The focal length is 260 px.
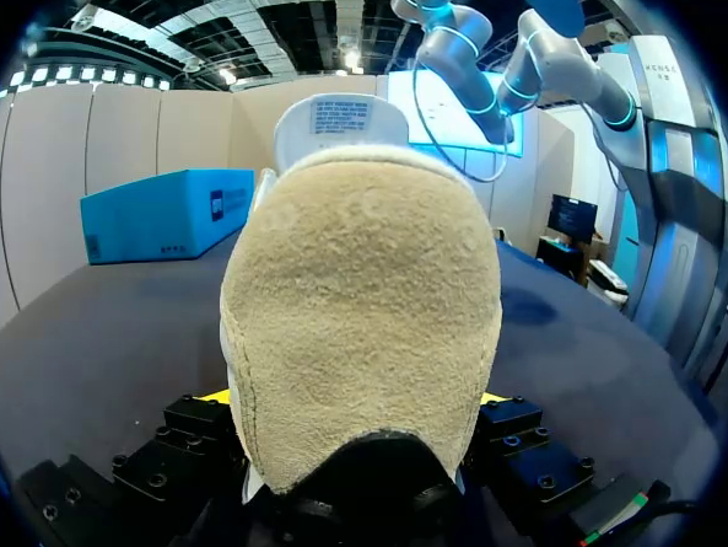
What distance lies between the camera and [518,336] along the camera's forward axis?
20.4 cm

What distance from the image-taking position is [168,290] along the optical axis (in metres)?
0.240

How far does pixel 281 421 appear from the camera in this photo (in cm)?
4.8

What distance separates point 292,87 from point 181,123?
112.6 cm

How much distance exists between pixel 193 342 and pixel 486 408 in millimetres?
198

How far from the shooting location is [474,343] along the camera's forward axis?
54 millimetres

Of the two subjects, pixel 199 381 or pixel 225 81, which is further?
pixel 225 81

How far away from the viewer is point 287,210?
0.156 ft

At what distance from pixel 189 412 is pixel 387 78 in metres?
2.548

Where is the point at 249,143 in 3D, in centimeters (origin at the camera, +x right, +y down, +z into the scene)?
(-111.5, -131.0, 217.1)

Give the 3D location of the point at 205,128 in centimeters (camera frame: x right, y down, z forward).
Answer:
(-153.5, -145.9, 191.8)

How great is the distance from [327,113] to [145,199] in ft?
1.209

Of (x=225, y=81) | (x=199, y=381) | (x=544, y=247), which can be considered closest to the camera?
(x=199, y=381)

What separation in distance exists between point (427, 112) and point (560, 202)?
1551 millimetres

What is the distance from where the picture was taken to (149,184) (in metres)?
0.283

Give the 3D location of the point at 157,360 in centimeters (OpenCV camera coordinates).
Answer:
(-15.0, 6.2, 13.7)

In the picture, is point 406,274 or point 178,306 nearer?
point 406,274

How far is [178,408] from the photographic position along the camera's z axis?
0.057 metres

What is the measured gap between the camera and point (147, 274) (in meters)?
0.280

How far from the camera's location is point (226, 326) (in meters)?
0.052

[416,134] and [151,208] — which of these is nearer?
[151,208]

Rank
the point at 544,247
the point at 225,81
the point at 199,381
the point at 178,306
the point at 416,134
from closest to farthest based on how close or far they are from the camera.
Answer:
the point at 199,381 < the point at 178,306 < the point at 416,134 < the point at 544,247 < the point at 225,81

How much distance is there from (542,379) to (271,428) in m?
0.188
